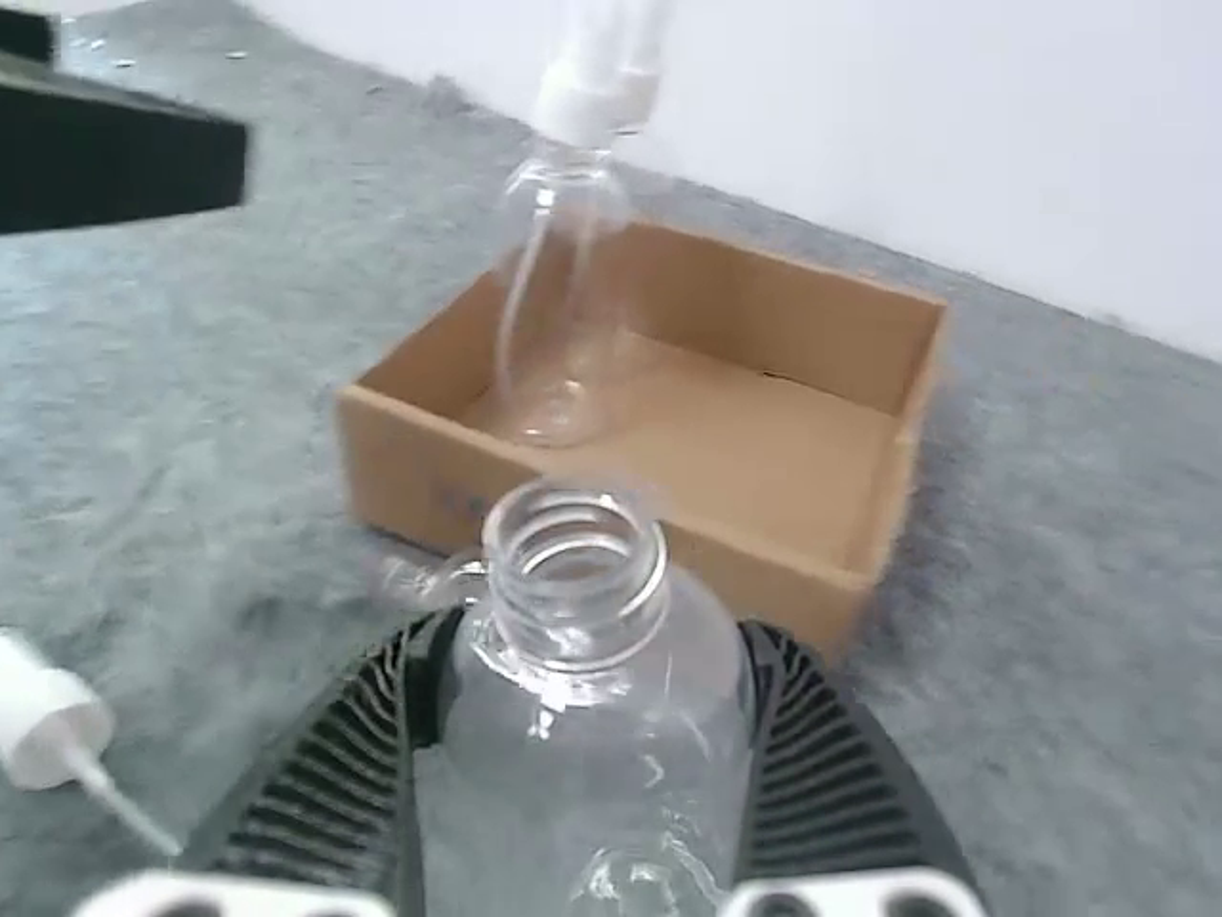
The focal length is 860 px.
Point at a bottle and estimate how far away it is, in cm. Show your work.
Location: (583, 788)
Edge pixels: (442, 698), (753, 698)
Size in pixels = 753 - 442 = 311 px
Actual size ≈ 4.1 cm
Distance = focal length × actual size / size in pixels = 860 × 4.1 / 311 = 11.3 cm
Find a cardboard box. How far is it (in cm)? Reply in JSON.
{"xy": [774, 402], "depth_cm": 34.5}
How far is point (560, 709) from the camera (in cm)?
11.0
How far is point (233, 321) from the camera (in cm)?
35.3
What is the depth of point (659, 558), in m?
0.113
